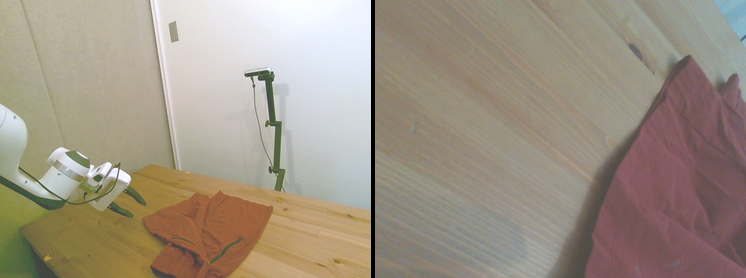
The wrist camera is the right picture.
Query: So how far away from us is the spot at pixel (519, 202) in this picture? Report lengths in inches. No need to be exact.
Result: 7 inches
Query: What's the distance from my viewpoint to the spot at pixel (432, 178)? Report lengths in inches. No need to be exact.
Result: 6 inches
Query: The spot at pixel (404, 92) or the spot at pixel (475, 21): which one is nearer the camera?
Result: the spot at pixel (404, 92)
